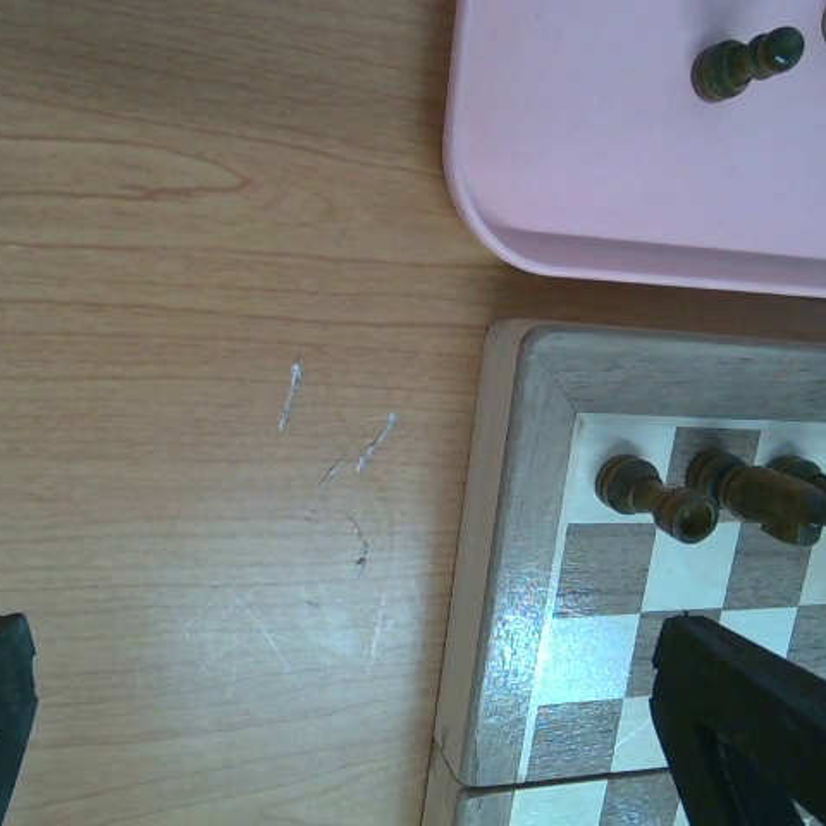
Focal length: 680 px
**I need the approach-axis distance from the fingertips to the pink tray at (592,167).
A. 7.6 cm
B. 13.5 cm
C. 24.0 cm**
B

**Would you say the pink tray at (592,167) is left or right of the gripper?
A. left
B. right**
B

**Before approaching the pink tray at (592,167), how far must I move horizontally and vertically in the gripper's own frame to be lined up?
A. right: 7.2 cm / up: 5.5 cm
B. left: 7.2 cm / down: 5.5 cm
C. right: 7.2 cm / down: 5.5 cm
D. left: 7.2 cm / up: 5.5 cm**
A

